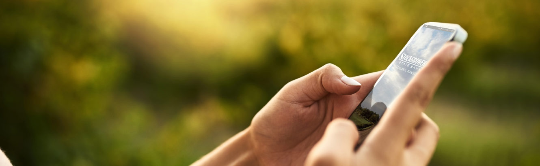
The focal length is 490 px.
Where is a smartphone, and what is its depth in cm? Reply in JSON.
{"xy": [402, 73], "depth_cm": 39.3}
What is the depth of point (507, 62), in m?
0.553
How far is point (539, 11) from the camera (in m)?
0.531
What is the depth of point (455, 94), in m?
0.580
